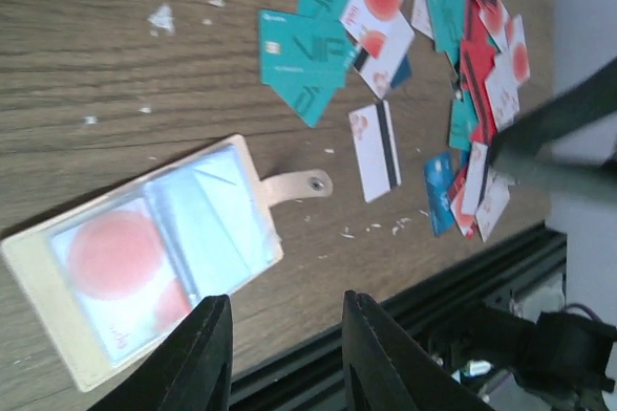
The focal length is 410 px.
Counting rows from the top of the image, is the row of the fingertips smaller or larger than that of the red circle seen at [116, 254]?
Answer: larger
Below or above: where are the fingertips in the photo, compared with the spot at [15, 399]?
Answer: above
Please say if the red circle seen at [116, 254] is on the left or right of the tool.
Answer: left
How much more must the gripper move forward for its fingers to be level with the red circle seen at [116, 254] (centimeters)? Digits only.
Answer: 12.8
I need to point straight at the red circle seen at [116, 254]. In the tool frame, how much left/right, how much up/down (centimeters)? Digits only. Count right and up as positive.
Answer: [-10.1, -7.8]
